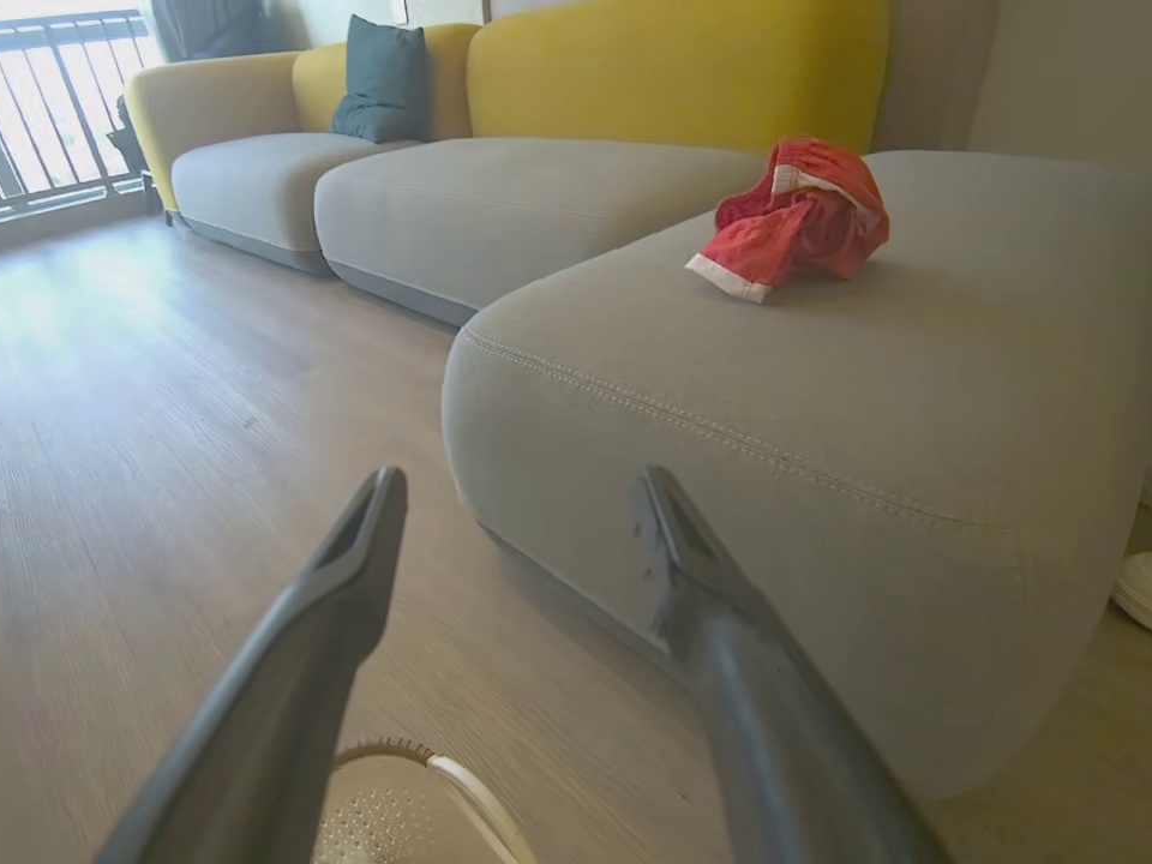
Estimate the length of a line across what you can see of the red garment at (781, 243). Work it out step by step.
Actual size ≈ 15.2 cm
Edge pixels: (732, 294), (862, 161)
Apparent size = √((862 − 732)² + (294 − 161)²) = 186 px
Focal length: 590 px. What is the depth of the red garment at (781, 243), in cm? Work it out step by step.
Distance = focal length × actual size / apparent size = 590 × 15.2 / 186 = 48.2 cm
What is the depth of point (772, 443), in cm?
38.7
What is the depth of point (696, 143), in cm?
128.9
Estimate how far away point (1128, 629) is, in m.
0.632
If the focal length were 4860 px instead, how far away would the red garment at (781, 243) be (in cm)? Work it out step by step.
Distance = focal length × actual size / apparent size = 4860 × 15.2 / 186 = 397.2 cm
